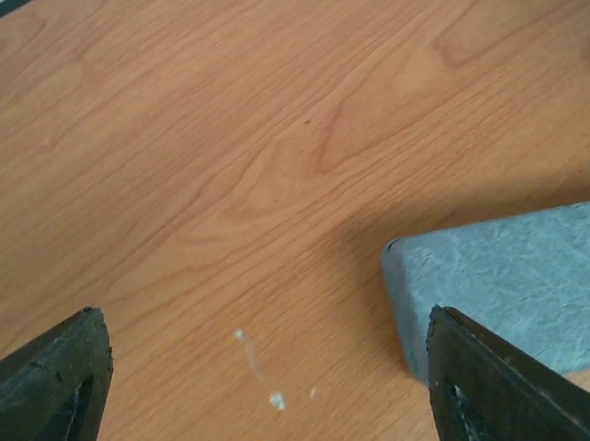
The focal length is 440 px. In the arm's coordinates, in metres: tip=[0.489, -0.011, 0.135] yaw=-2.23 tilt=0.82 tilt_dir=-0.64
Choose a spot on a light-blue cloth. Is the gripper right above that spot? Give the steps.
Light-blue cloth: at (534, 275)
Going straight down, the gripper lands at: (273, 346)
Error right in the image ≈ 0.111 m
Error up in the image ≈ 0.027 m
Image right, in the arm's axes = (cos(yaw), sin(yaw)) = (cos(-2.23), sin(-2.23)) = (-0.612, -0.790)
Image up, in the arm's axes = (-sin(yaw), cos(yaw)) = (0.790, -0.612)
Move = error right × image right + error up × image up = 0.111 × (-0.612, -0.790) + 0.027 × (0.790, -0.612) = (-0.047, -0.104) m
New position = tip + move = (0.489, -0.011) + (-0.047, -0.104) = (0.442, -0.115) m
Distance to move = √((-0.047)² + (-0.104)²) = 0.114 m
Lined up (within 0.02 m)? 0.114 ≥ 0.02, so no
